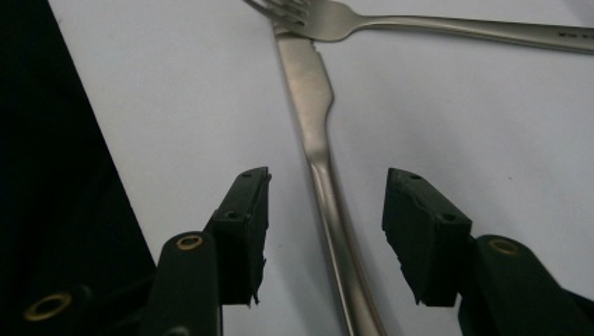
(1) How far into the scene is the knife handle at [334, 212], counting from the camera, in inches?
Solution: 5.2 inches
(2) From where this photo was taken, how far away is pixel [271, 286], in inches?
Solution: 5.0 inches
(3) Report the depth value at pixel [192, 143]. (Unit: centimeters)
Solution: 14.3 centimeters
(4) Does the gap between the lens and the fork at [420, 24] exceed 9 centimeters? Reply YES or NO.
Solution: YES
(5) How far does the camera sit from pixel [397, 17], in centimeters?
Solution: 15.0 centimeters
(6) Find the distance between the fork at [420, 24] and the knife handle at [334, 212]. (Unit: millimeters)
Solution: 101 millimeters
